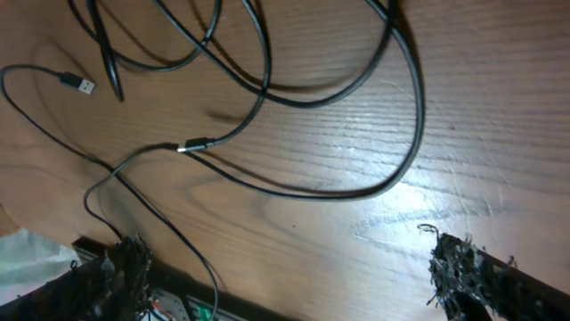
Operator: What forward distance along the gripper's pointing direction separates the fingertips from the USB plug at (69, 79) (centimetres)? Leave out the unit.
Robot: 23.6
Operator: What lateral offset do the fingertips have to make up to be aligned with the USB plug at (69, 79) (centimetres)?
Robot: left 22.6
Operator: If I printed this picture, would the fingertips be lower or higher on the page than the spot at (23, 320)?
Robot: higher
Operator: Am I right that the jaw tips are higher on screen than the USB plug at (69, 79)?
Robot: no
